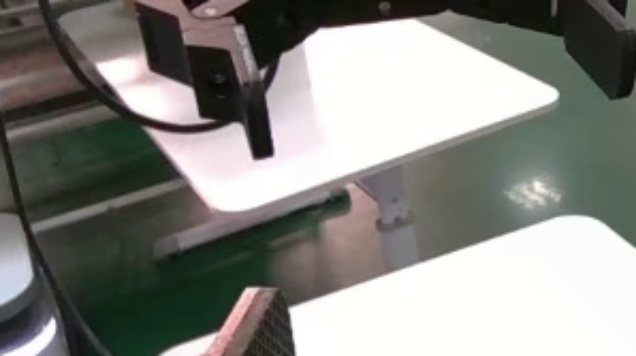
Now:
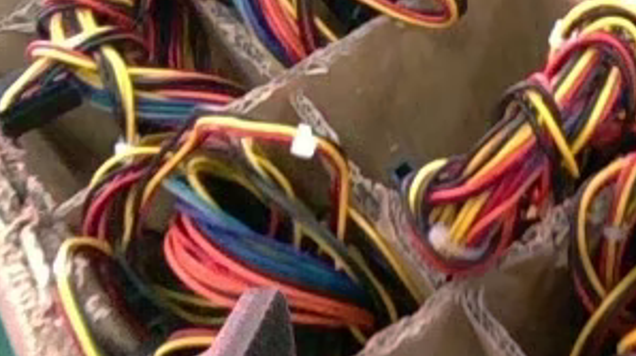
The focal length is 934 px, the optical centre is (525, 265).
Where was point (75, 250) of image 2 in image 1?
out of view
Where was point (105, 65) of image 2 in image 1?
out of view
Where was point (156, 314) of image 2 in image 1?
out of view
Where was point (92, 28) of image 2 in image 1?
out of view
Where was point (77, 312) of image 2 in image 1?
out of view
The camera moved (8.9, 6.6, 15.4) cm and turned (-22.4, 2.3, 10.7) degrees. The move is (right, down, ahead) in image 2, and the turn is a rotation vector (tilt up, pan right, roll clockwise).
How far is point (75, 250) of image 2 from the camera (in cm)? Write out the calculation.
Same point in image 1: out of view, so can't triangulate
Estimated depth ≈ 24.4 cm
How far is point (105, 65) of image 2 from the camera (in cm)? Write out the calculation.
Same point in image 1: out of view, so can't triangulate
Estimated depth ≈ 25.1 cm
